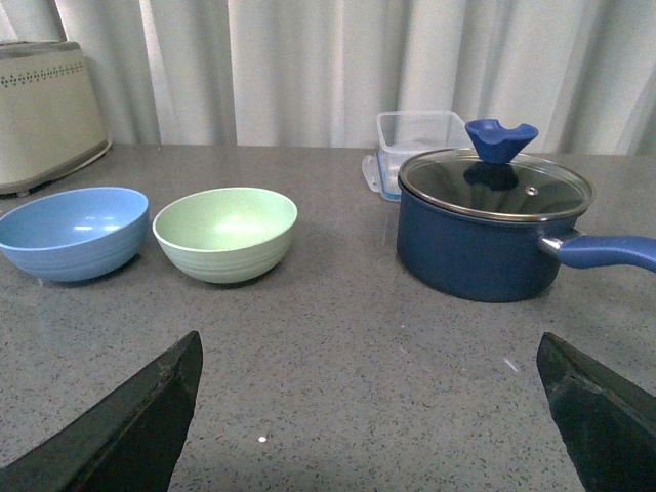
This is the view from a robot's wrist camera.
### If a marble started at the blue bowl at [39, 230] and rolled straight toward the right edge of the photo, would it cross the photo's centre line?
Yes.

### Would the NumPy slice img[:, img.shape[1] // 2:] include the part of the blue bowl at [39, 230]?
No.

